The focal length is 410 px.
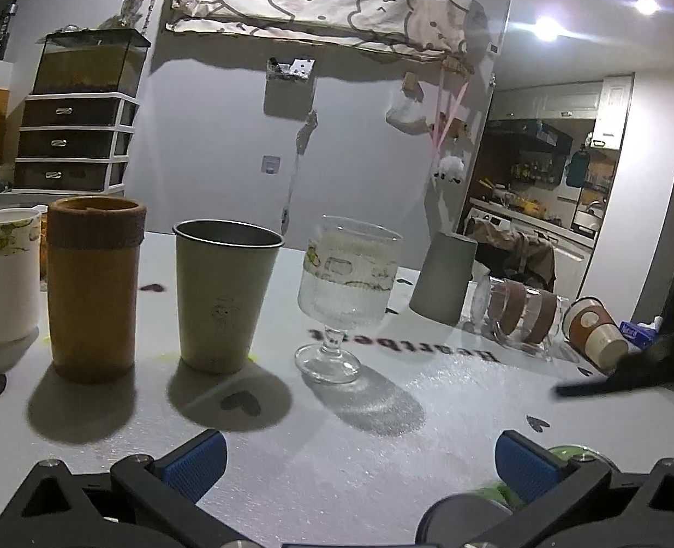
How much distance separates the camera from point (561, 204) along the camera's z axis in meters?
2.79

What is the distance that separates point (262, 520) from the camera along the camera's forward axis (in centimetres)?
17.0

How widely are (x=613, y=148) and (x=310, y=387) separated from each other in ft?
7.73

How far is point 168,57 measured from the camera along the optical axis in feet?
3.57

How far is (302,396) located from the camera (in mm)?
289

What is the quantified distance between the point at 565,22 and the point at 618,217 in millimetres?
1075

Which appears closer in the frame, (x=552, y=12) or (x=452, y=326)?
(x=452, y=326)

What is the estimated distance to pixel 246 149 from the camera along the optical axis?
122.2 cm

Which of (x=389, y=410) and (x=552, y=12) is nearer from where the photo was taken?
(x=389, y=410)

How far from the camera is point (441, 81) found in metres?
1.22

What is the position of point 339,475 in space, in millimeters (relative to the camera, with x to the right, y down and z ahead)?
(1, 115, 214)

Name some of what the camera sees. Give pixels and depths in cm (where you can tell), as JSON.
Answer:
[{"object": "stemmed glass", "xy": [343, 301]}, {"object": "green cup", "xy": [504, 497]}, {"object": "paper cup", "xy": [597, 333], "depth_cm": 48.4}, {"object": "metal cup", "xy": [223, 295], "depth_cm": 26.8}, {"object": "glass cup", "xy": [523, 311]}, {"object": "white mug", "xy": [7, 273]}]

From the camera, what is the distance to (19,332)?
0.26 m

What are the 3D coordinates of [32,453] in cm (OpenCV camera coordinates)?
(-17.4, 9.0, 16.4)

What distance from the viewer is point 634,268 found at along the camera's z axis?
161.3cm

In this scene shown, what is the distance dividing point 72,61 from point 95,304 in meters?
1.11

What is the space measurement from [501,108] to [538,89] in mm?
538

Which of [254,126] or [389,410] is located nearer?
[389,410]
